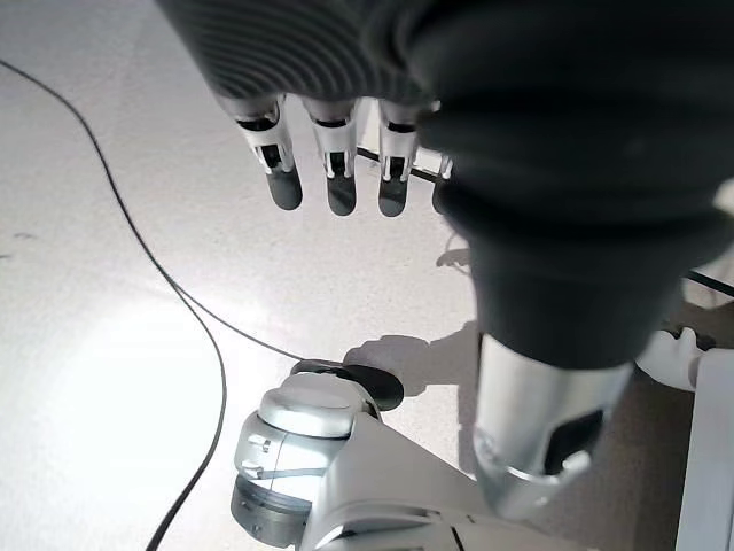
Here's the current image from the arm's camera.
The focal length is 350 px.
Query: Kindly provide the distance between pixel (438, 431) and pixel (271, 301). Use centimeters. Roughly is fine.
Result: 37 centimeters
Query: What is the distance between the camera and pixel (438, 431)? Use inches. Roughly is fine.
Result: 24 inches
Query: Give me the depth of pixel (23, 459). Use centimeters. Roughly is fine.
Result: 57 centimeters
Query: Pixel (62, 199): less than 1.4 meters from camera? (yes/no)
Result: Yes
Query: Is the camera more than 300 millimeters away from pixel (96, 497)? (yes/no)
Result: Yes
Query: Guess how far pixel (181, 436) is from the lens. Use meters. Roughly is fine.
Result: 0.58 meters
